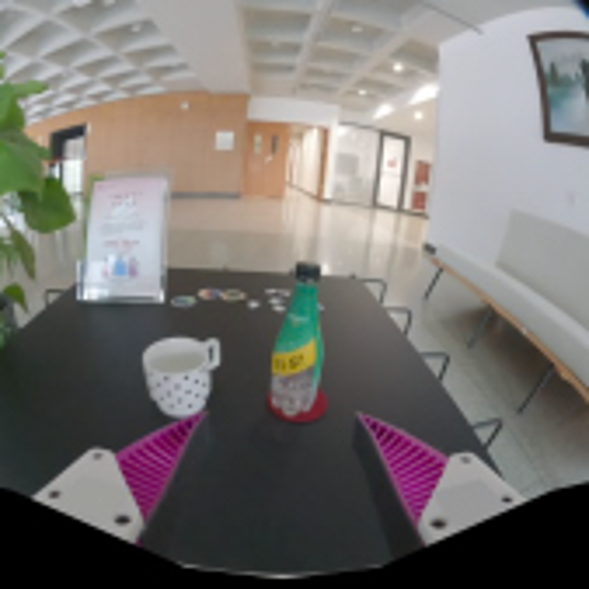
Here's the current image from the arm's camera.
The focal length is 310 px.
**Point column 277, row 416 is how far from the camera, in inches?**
15.8 in

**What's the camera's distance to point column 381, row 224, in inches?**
216.3 in

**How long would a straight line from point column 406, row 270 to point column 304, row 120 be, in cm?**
527.1 cm

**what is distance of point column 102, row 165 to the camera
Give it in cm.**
594.2 cm

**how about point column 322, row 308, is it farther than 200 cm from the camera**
No

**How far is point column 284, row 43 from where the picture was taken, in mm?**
3944 mm

